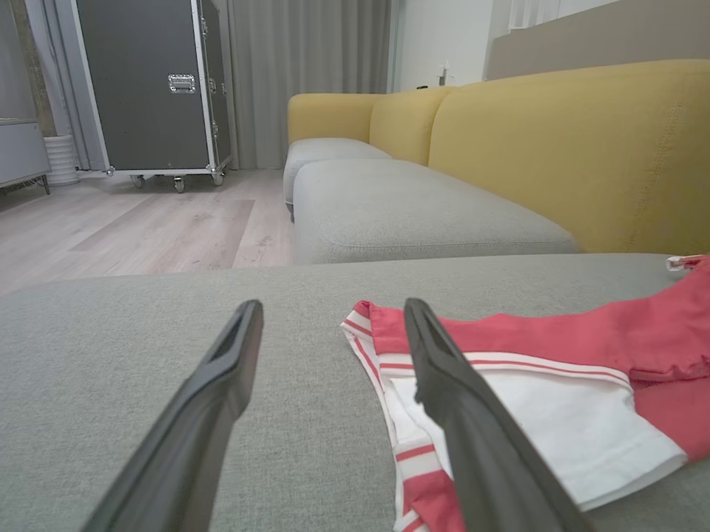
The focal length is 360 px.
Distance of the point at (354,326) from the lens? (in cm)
28.4 cm
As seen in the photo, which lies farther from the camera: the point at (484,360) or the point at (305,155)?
the point at (305,155)
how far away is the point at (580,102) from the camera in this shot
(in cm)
82.3 cm
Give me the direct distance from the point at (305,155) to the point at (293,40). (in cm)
201.5 cm
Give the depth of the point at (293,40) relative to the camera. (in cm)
320.5 cm
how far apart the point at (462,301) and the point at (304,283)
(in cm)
16.7 cm
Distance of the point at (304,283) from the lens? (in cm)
39.9 cm
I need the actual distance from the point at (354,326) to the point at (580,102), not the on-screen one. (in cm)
83.8 cm
